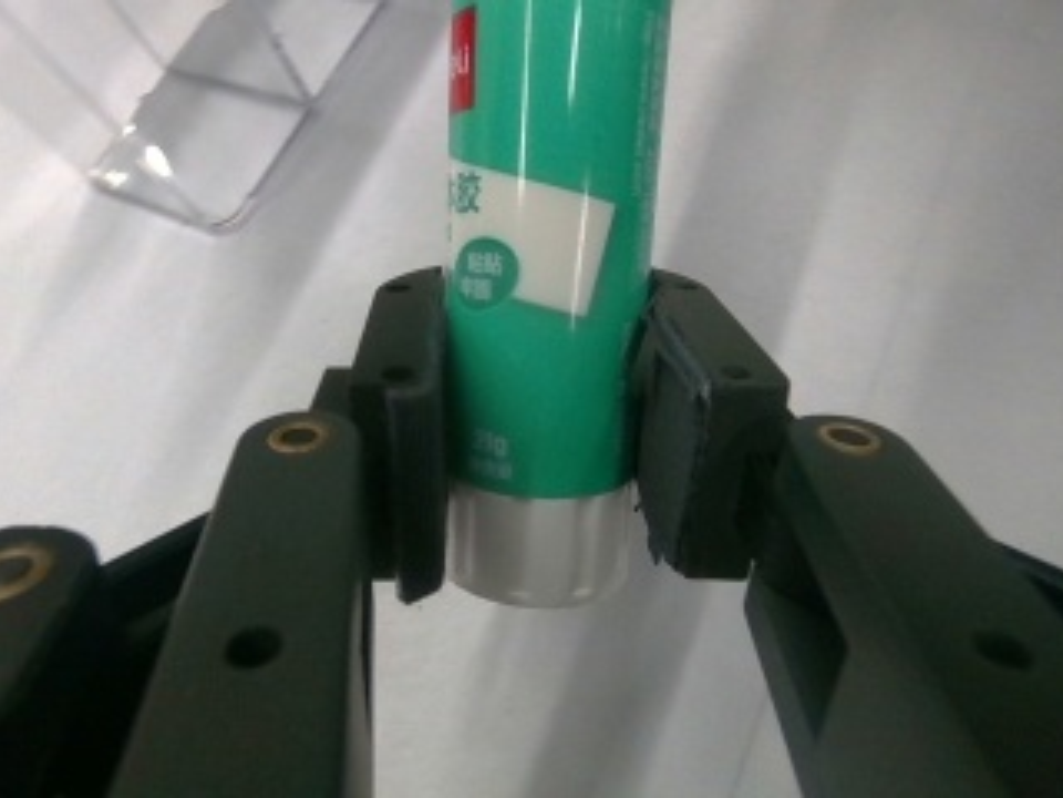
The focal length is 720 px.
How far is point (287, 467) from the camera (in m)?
0.065
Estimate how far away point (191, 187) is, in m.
0.195
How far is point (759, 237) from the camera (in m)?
0.151
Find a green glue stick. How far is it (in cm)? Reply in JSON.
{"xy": [556, 58], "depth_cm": 7.0}
